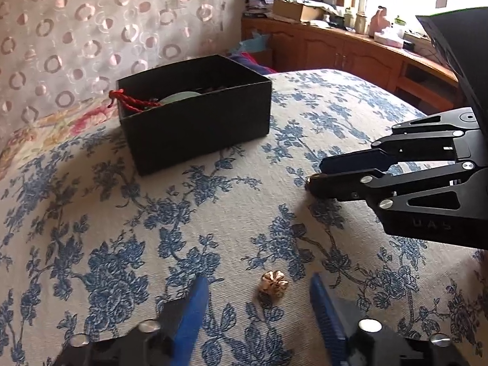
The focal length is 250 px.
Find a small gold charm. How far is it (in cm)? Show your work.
Position in the image: (272, 284)
Opposite edges: (261, 278), (287, 287)
Size in the image = √((287 - 261)² + (287 - 278)²) = 28 px
Physical size ≈ 1.5 cm
Distance = focal length × physical size / size in the image = 250 × 1.5 / 28 = 13.4 cm
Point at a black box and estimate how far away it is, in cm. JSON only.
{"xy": [174, 133], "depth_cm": 17.8}
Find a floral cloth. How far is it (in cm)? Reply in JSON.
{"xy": [73, 244], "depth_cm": 14.5}
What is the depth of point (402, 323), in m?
0.12
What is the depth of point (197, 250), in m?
0.15
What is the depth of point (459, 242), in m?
0.09
